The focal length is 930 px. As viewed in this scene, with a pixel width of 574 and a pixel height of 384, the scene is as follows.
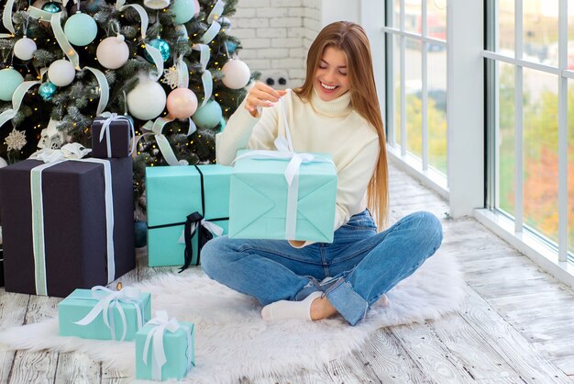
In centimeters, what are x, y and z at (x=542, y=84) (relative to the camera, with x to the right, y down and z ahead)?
(92, -39, 334)

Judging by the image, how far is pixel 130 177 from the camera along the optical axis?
3.32m

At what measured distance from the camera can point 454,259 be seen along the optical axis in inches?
133

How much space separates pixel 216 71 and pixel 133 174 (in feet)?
1.78

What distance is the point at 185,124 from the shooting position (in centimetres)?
376

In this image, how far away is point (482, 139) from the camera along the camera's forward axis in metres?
3.90

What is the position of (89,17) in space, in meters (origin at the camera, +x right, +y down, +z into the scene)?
(-0.73, -0.64, 3.43)

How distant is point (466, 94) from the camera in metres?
3.86

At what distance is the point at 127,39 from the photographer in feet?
11.8

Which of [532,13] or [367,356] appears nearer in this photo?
[367,356]

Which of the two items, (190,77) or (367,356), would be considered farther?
(190,77)

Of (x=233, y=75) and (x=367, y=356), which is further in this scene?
(x=233, y=75)

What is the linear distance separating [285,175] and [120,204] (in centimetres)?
101

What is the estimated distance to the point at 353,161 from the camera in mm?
2713

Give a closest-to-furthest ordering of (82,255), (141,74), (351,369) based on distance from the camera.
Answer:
(351,369)
(82,255)
(141,74)

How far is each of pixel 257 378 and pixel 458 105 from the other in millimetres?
1859

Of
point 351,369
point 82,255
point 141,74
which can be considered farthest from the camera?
point 141,74

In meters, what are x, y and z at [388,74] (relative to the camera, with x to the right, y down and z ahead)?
(0.57, -0.66, 5.27)

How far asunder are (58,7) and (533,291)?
201 cm

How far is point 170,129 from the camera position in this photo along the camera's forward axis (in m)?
3.75

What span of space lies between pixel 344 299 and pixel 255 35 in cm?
351

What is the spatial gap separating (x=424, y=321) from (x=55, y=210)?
4.01ft

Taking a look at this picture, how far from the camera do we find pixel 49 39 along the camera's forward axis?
140 inches
